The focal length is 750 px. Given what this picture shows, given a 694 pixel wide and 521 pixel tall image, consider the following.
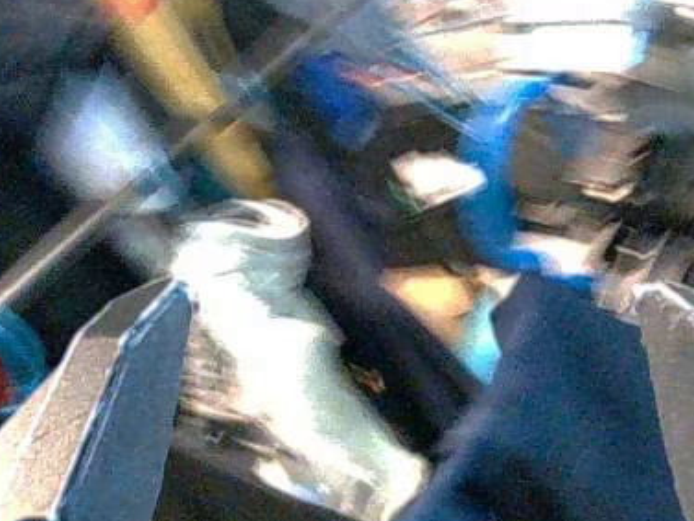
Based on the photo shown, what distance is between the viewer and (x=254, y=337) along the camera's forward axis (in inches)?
20.90

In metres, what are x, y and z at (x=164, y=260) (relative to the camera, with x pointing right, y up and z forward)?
(-0.156, 0.001, 0.643)

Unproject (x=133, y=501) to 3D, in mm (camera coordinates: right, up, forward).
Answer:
(-23, -26, 83)

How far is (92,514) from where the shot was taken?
0.239 feet

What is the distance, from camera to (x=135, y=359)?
0.085 meters

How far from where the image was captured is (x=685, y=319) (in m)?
0.095

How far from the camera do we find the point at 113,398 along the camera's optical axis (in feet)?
0.261

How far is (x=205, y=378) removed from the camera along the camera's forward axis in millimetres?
602

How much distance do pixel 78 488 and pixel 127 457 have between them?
0.037 feet

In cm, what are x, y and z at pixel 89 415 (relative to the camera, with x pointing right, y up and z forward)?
(-2.6, -1.5, 7.6)

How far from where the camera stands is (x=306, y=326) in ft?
1.775

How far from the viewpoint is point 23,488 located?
0.069 m

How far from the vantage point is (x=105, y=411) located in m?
0.077

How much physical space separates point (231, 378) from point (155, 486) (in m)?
0.491
